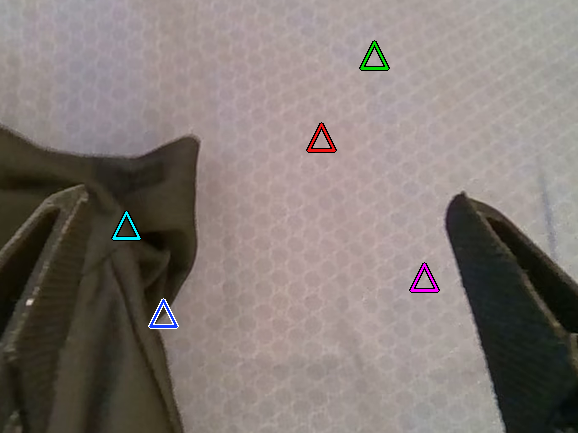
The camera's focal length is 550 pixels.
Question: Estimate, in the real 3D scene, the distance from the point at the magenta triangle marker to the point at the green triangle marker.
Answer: about 10.4 cm

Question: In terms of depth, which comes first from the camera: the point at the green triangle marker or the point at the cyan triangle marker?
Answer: the point at the cyan triangle marker

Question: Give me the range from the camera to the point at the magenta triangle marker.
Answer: about 23.9 cm

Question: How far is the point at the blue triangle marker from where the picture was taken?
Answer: about 20.5 cm

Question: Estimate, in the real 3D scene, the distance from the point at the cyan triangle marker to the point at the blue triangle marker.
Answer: about 3.7 cm

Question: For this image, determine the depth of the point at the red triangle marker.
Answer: about 24.3 cm

